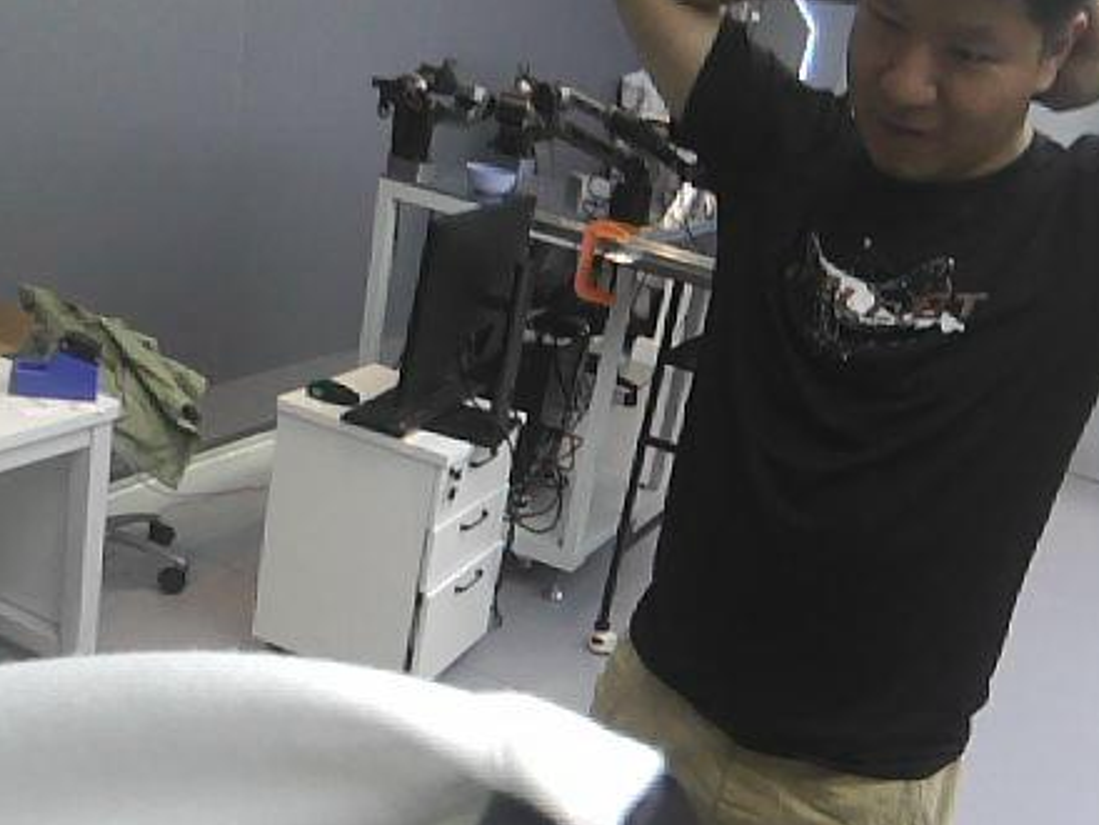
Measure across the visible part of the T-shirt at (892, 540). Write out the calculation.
Actual size: about 50.2 cm
Edges: (835, 767), (984, 176)
Apparent size = sqrt((984 - 835)^2 + (767 - 176)^2) = 609 px
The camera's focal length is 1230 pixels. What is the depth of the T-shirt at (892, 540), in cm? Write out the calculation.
Distance from the camera = focal length * actual size / apparent size = 1230 * 50.2 / 609 = 101.4 cm
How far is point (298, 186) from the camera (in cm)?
378.5
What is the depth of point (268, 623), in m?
2.819
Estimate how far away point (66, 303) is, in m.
2.872
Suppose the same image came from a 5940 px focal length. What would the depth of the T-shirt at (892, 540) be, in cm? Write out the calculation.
Distance from the camera = focal length * actual size / apparent size = 5940 * 50.2 / 609 = 489.6 cm
